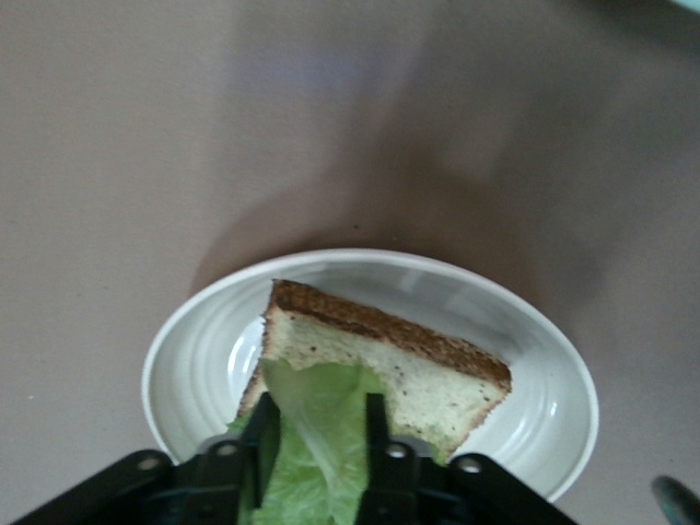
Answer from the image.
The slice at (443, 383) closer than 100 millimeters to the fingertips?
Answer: Yes.
